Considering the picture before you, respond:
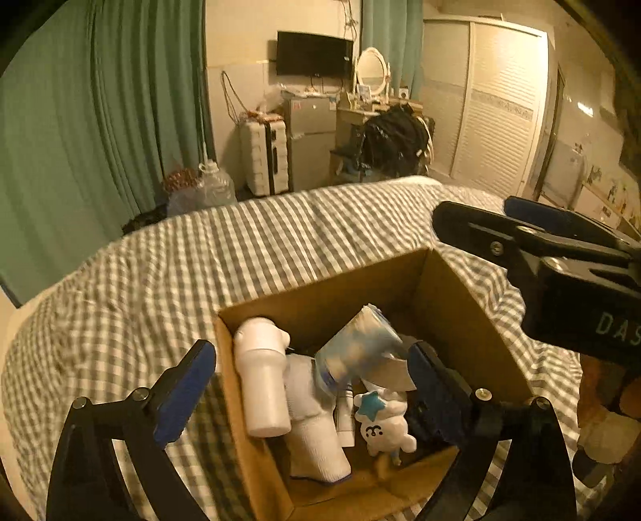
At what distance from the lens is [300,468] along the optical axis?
0.17 m

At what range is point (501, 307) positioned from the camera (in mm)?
270

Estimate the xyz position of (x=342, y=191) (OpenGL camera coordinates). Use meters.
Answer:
(0.062, 0.163, -0.468)

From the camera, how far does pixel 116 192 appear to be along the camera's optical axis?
1.44 m

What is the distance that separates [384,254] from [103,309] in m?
0.39

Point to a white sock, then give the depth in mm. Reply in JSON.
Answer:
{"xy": [316, 437], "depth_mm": 170}

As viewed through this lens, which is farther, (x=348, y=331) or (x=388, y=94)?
(x=388, y=94)

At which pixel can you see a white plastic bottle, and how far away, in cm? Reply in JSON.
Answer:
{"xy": [262, 380], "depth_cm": 16.4}

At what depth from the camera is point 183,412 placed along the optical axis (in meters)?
0.07

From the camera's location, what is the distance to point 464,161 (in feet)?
6.59

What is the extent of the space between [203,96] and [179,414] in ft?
7.12

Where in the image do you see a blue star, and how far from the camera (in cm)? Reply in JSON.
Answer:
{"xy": [372, 404], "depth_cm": 19.2}

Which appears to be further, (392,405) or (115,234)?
(115,234)

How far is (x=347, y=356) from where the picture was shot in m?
0.19

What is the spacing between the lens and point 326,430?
176mm

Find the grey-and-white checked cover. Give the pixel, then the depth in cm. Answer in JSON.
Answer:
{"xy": [200, 260], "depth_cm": 33.1}

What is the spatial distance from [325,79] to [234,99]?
847 mm

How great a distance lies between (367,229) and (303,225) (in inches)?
4.16

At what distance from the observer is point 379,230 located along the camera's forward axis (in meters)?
0.40

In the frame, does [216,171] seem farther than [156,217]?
No

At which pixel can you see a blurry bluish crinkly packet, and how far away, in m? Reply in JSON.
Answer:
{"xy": [356, 348], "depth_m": 0.185}

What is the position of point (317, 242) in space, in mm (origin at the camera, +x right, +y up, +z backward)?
(10, 49, -382)
